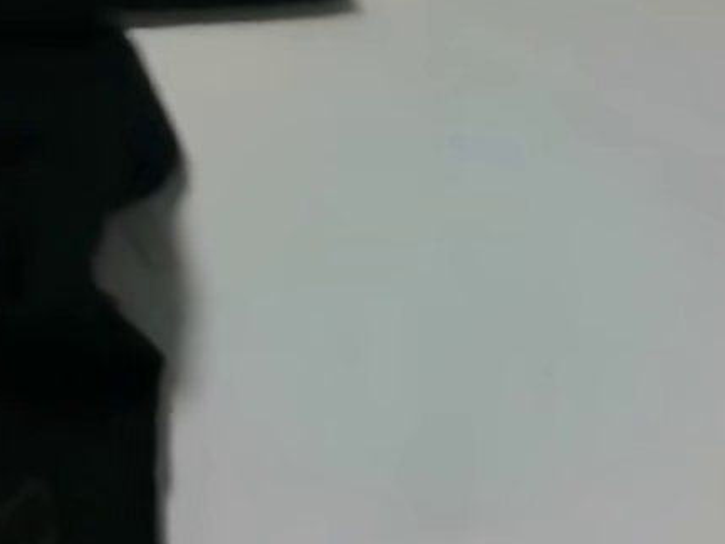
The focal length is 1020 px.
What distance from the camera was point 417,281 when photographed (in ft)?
1.291

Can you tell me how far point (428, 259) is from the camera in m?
0.397

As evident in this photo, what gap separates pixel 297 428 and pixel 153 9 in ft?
0.554

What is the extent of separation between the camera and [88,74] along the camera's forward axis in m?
0.382

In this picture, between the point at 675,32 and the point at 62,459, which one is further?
the point at 675,32

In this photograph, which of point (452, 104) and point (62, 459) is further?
point (452, 104)

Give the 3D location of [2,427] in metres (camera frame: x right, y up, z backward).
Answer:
(-0.118, -0.051, -0.347)

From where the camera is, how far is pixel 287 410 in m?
0.371

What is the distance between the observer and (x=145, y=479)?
350 millimetres

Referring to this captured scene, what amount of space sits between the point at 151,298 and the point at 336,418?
0.261 ft

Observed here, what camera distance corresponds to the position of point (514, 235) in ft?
1.332

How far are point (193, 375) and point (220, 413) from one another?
17 mm

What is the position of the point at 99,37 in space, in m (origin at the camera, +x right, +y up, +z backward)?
(-0.097, 0.087, -0.389)

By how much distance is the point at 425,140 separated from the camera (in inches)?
16.21

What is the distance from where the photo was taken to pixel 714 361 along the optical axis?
40.5cm

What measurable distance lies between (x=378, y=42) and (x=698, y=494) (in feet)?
0.722

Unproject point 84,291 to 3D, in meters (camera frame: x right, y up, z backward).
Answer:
(-0.095, -0.007, -0.358)

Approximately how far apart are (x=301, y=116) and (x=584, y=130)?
0.119 m

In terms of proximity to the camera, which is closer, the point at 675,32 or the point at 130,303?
the point at 130,303

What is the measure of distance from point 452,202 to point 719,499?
155 millimetres

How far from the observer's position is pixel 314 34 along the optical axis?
417 mm
